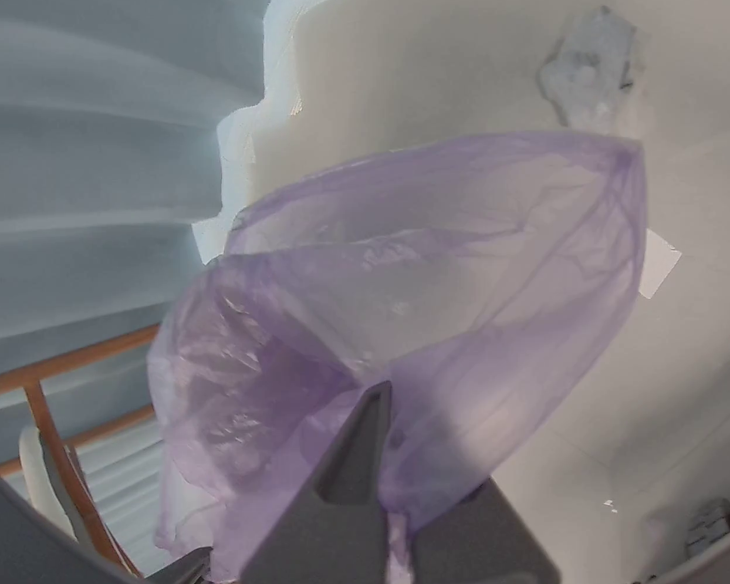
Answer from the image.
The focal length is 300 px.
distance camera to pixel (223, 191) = 0.55 m
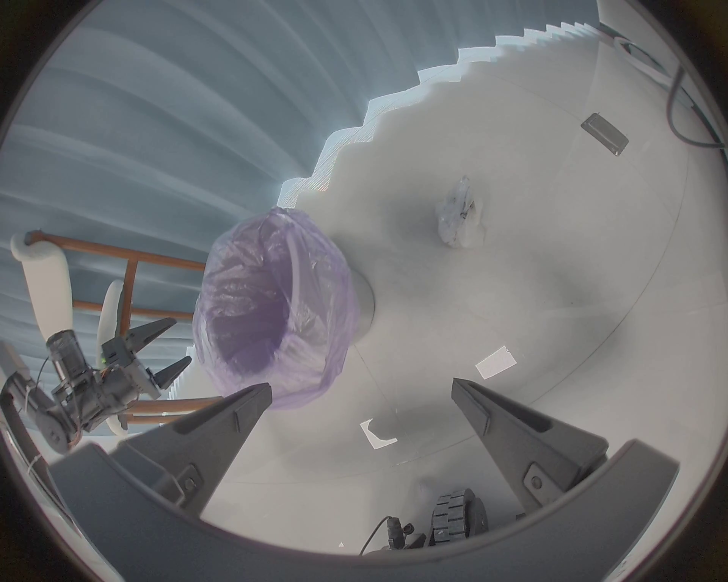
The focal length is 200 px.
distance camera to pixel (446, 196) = 0.34 m
